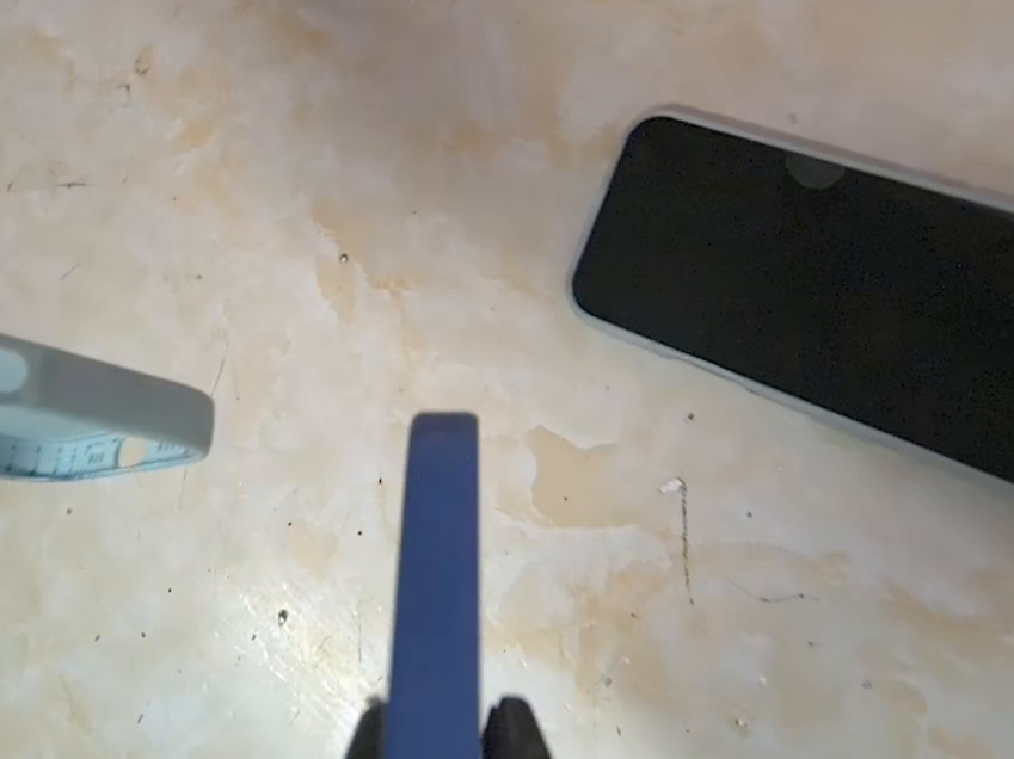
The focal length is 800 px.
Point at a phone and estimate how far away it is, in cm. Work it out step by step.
Location: (911, 308)
Edge pixels: (810, 410), (892, 169)
Apparent size = sqrt((892 - 810)^2 + (410 - 169)^2) = 255 px
True size: about 7.4 cm
Distance from the camera = focal length * true size / apparent size = 800 * 7.4 / 255 = 23.2 cm
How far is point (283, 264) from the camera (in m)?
0.32
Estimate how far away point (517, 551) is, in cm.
26.7
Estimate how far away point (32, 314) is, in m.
0.36
